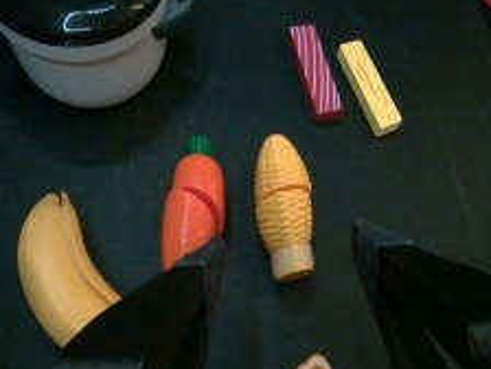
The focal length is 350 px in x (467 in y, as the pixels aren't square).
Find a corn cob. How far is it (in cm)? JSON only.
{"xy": [286, 203], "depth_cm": 21.6}
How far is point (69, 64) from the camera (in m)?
0.21
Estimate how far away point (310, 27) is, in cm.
31.3
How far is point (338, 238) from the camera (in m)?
0.26
